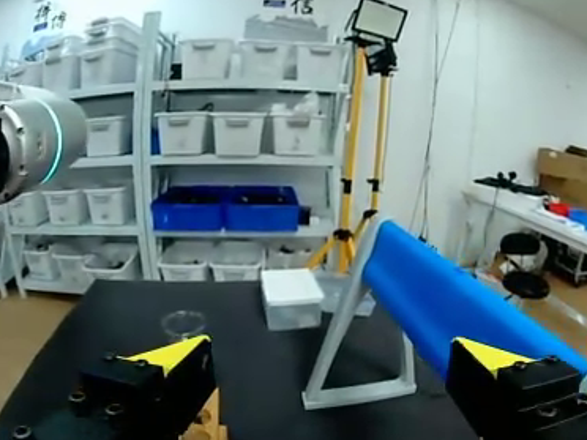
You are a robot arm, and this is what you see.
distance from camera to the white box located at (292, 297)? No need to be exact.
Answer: Around 58 cm
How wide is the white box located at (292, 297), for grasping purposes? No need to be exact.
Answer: Around 10 cm
